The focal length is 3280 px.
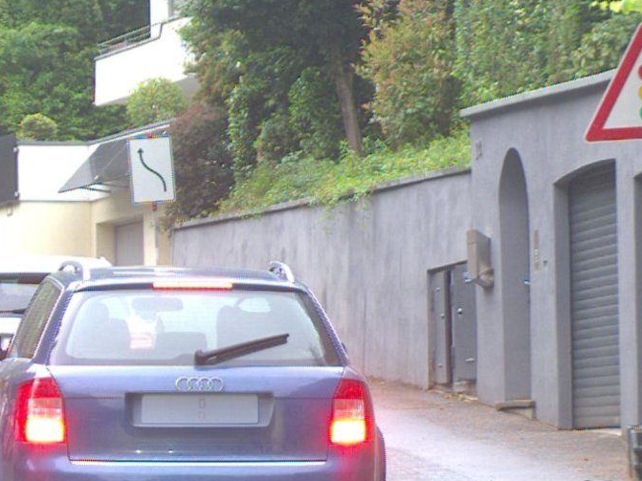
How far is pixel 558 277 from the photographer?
27089 millimetres

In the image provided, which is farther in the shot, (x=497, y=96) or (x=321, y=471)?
(x=497, y=96)

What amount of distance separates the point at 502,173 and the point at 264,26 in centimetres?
1221

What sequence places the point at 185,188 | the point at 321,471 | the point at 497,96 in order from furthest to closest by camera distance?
the point at 185,188 → the point at 497,96 → the point at 321,471

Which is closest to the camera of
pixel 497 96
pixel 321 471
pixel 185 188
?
pixel 321 471

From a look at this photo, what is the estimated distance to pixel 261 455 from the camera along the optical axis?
13.5 m

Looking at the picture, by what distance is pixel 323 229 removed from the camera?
38538mm

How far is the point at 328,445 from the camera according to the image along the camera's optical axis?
1356 centimetres

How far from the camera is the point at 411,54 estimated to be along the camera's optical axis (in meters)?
36.5

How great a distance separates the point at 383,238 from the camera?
115 feet

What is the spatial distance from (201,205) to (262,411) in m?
33.1

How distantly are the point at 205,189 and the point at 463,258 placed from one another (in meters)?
13.5

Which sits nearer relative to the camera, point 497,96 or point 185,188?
point 497,96

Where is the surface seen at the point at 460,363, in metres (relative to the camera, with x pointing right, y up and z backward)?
(1.35, -1.18, -31.69)

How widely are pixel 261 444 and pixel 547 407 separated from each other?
47.0ft

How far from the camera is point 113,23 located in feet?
226

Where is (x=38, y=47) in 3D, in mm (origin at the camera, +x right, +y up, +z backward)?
(-5791, 3933, -67402)

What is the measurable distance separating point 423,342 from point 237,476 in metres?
19.5

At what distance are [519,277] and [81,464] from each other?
50.7 ft

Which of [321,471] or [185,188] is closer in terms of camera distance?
[321,471]

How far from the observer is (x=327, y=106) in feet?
139

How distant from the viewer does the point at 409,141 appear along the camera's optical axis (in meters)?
42.2

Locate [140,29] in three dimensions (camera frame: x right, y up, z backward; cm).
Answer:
(-384, 445, -6963)
